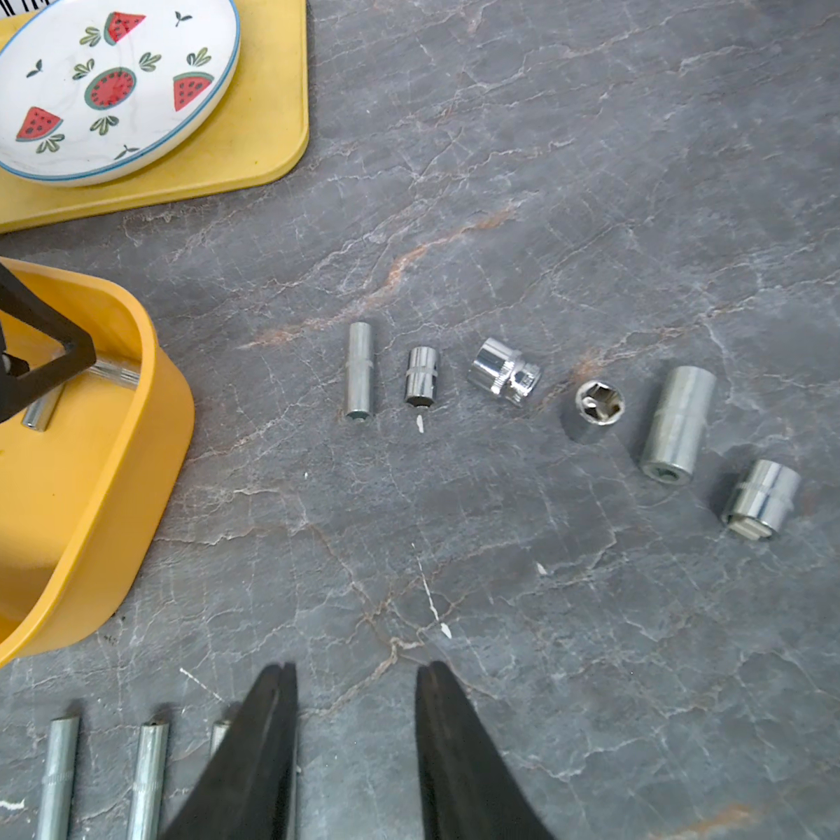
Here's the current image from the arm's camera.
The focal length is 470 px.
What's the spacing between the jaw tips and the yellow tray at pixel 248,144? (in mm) 325 millimeters from the fingertips.
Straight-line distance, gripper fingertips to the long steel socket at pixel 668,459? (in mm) The long steel socket at pixel 668,459 is 171 millimeters away.
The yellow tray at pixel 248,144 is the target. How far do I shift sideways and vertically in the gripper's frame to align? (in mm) The alignment correction needed for the yellow tray at pixel 248,144 in the tool frame is 74 millimeters left and 101 millimeters up.
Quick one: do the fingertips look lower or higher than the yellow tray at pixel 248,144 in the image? In the image, the fingertips appear lower than the yellow tray at pixel 248,144.
